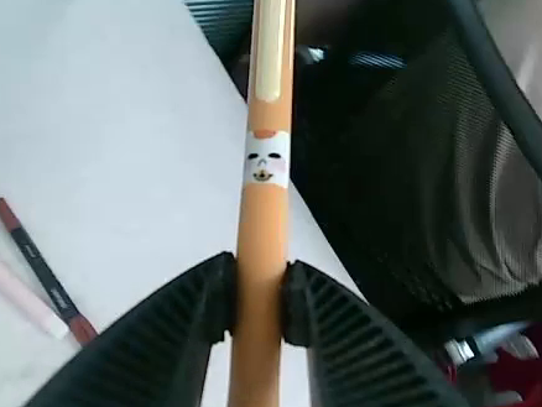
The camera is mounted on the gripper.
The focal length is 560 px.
Prompt: In this picture, how far from the camera is the point at (51, 89)? Reply in plain English.
Response: It's roughly 45.3 centimetres from the lens.

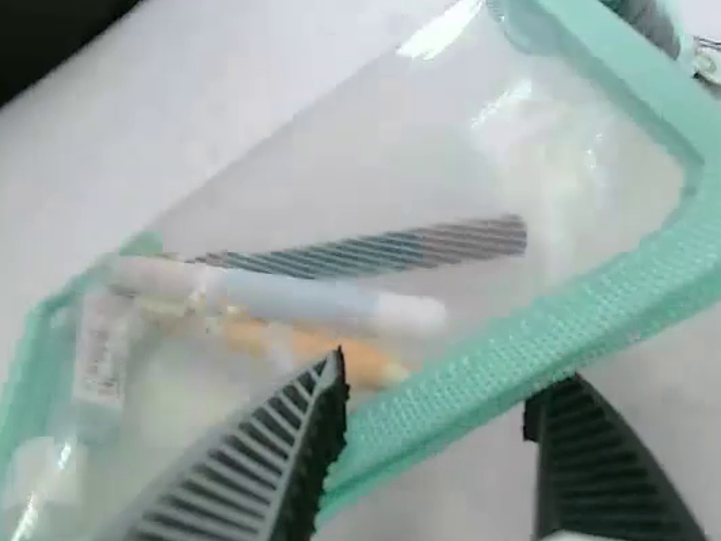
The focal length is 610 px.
Prompt: In this picture, how far from the camera is the point at (184, 35)? Reply in plain English.
Response: It's roughly 35.6 centimetres from the lens.

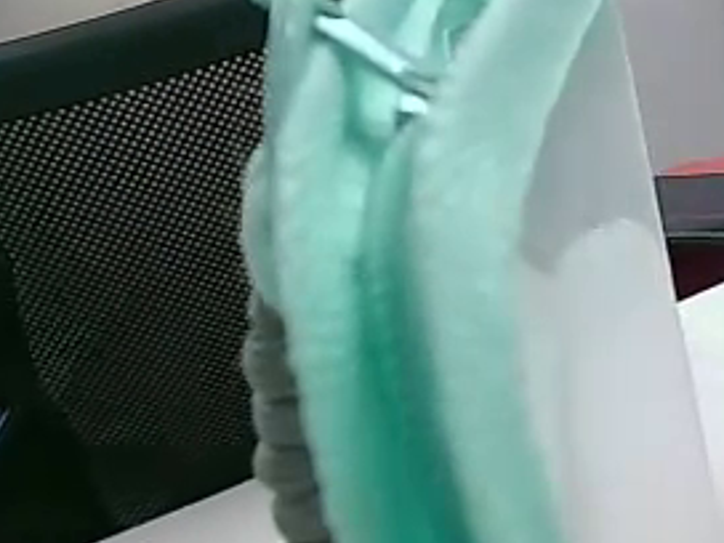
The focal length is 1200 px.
Prompt: In this picture, how far from the camera is the point at (706, 89)? Reply in plain English.
Response: It's roughly 236.6 centimetres from the lens.

